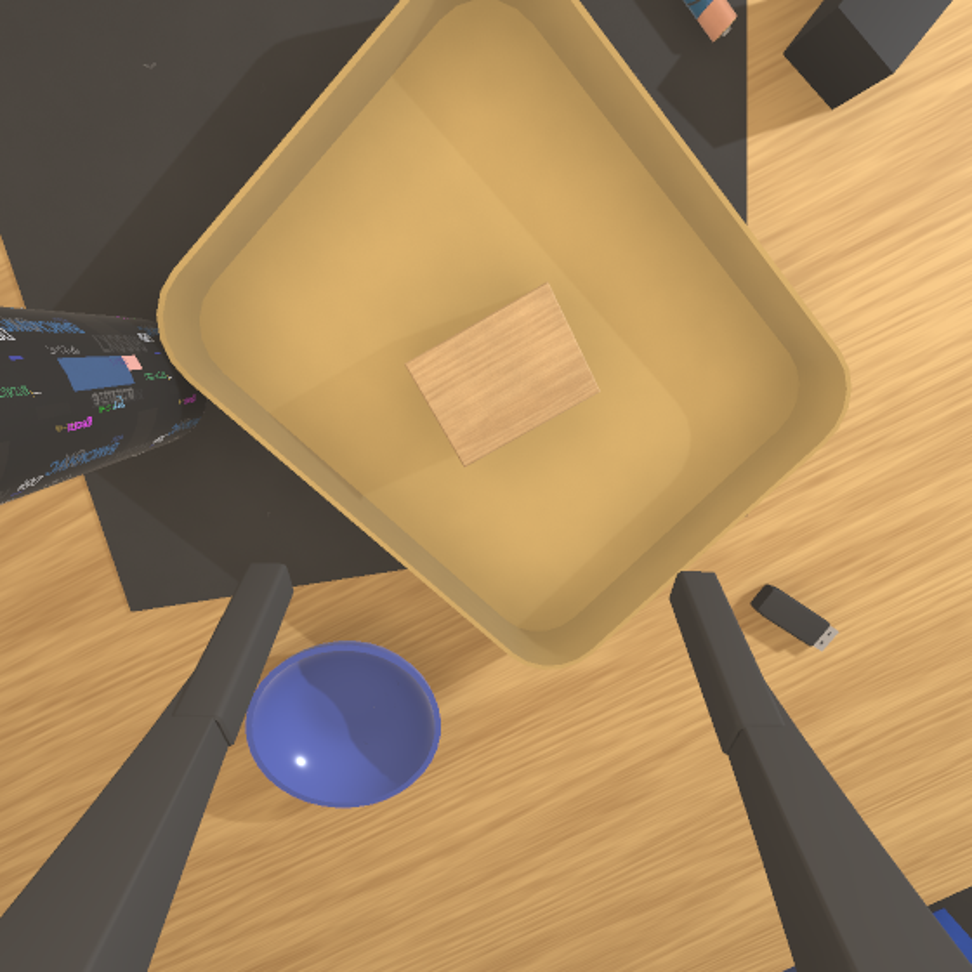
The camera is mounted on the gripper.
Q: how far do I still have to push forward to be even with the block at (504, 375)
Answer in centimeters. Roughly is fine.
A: 10
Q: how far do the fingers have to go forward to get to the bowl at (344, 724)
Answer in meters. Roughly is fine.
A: 0.06
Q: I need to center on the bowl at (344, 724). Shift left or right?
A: left
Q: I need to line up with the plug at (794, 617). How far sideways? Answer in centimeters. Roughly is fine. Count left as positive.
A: -16
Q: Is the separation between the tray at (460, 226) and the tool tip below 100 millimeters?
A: no
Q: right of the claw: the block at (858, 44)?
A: yes
